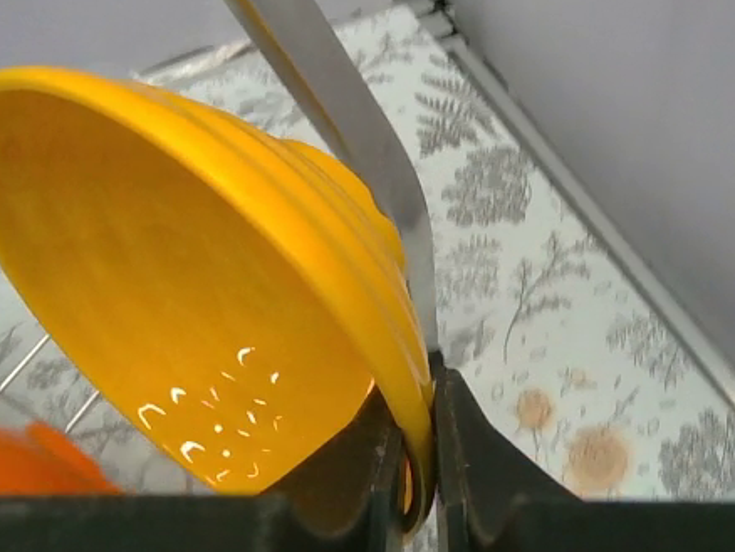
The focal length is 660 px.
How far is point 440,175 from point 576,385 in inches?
6.12

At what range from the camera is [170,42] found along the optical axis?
19.27 inches

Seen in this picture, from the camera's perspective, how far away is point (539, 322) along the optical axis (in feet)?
1.147

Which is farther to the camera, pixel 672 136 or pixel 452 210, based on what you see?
pixel 452 210

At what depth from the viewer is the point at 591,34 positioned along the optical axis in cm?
36.2

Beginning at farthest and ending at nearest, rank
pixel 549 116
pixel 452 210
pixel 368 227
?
1. pixel 549 116
2. pixel 452 210
3. pixel 368 227

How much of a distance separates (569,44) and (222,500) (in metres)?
0.402

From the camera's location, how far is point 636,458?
1.006 feet

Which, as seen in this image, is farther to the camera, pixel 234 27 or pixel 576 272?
pixel 234 27

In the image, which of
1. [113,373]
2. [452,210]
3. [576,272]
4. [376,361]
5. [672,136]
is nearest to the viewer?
[376,361]

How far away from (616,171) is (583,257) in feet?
0.206

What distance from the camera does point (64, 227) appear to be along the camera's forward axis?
6.58 inches

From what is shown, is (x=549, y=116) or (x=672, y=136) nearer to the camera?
(x=672, y=136)

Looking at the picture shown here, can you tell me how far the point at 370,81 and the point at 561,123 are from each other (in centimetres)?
13.3

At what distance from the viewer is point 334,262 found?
0.101 metres

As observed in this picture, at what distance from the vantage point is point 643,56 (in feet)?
1.081

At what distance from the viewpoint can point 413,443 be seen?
0.350 ft

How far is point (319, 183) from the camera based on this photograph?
0.118 metres

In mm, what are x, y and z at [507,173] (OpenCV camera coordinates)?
(87, -63, 405)

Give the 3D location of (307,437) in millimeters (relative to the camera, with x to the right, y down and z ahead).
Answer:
(-16, 43, 176)

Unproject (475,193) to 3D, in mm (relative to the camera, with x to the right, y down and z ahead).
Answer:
(66, -50, 400)

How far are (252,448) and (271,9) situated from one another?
0.118 m

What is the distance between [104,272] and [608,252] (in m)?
0.286
